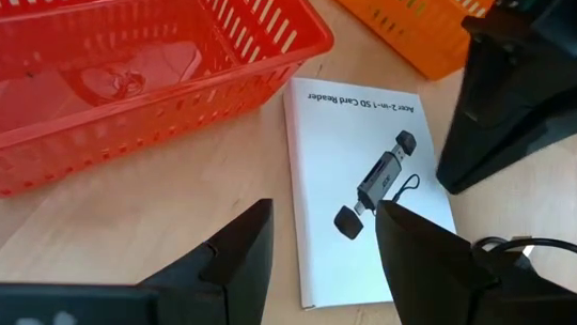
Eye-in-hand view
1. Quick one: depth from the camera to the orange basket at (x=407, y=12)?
8.6 inches
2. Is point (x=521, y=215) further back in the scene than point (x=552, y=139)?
yes
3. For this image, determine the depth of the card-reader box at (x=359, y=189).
6.8 inches
